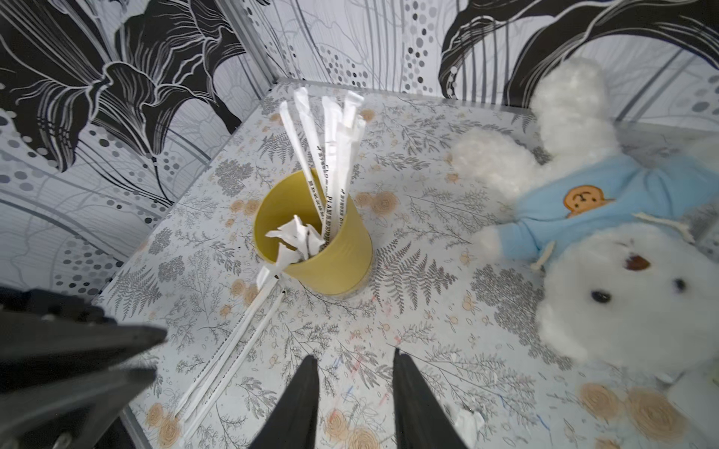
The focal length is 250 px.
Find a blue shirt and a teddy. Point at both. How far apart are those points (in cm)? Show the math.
Blue shirt: at (592, 200), depth: about 24.9 cm
Teddy: at (627, 309), depth: about 20.8 cm
Difference across the image: about 8.9 cm
Depth difference = 24.9 - 20.8 = 4.1 cm
Distance = sqrt(difference across the image^2 + depth difference^2) = sqrt(8.9^2 + 4.1^2) = 9.8 cm
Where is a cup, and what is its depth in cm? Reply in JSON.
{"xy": [333, 272], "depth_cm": 27.9}
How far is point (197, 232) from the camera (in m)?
0.538
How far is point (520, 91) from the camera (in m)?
0.444
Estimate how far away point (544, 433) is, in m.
0.254
